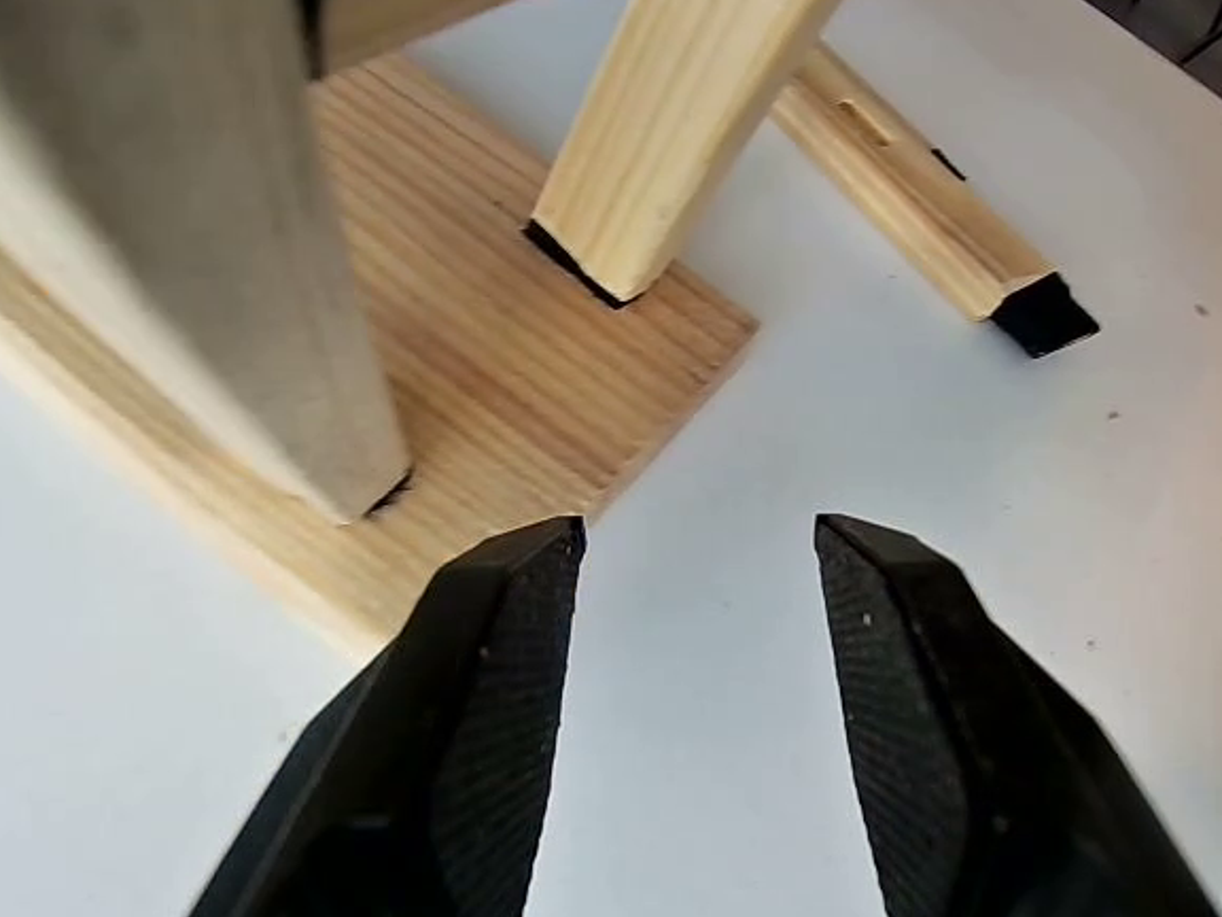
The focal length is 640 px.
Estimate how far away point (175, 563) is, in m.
0.149
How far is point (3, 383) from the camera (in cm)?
15.6
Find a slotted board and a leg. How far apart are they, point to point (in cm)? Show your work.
Slotted board: pixel (539, 395), depth ≈ 17.5 cm
Leg: pixel (724, 18), depth ≈ 12.5 cm
Difference in the image plane ≈ 8.1 cm
Depth difference = 17.5 - 12.5 = 5.0 cm
Distance = √(difference in the image plane² + depth difference²) = √(8.1² + 5.0²) = 9.5 cm
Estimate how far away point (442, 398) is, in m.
0.167
